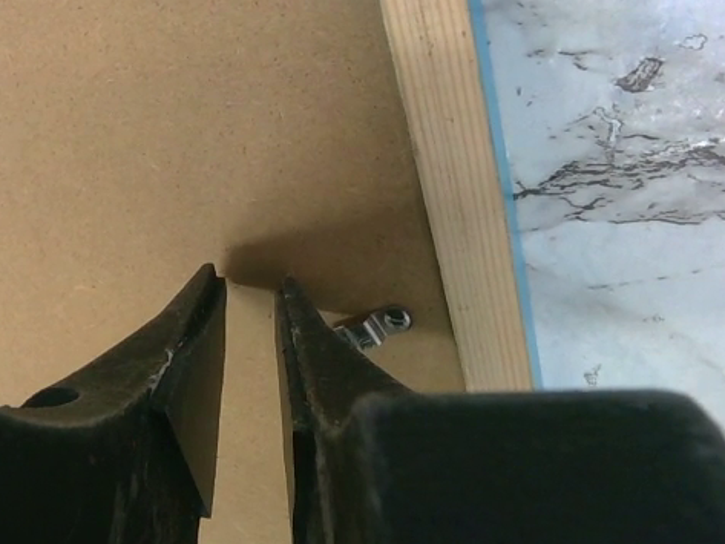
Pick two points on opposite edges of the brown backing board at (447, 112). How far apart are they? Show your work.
Physical size ≈ 1.3 cm
Opposite edges: (407, 120), (484, 105)
Size in pixels = sqrt((484 - 407)^2 + (120 - 105)^2) = 78 px
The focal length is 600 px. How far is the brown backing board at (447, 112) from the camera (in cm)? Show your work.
Depth = focal length * physical size / size in pixels = 600 * 1.3 / 78 = 10.0 cm
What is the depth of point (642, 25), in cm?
10.6
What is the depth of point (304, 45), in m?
0.121
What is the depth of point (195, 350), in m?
0.097
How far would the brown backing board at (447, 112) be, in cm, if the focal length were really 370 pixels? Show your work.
Depth = focal length * physical size / size in pixels = 370 * 1.3 / 78 = 6.2 cm
